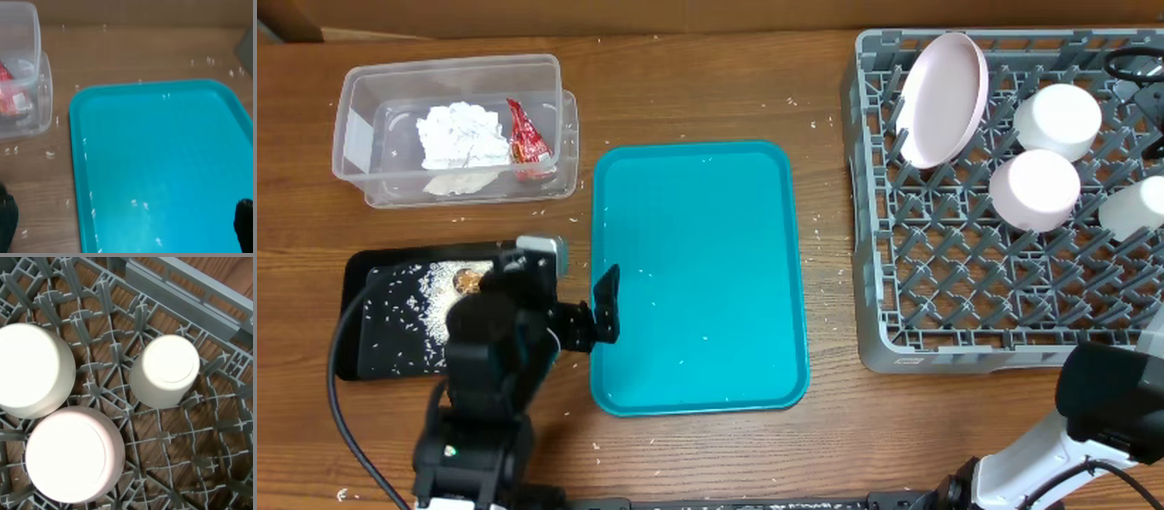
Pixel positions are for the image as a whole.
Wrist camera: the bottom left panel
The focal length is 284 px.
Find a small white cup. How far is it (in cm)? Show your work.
Location: (167, 370)
Edge pixels: (140, 353), (188, 389)
Apparent size = sqrt((188 - 140)^2 + (389 - 353)^2) = 60 px
True size ≈ 5.9 cm
Distance = focal length * true size / apparent size = 284 * 5.9 / 60 = 27.9 cm
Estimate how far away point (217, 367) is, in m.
0.342
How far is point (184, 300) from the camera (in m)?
0.346
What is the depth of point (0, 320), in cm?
41.3
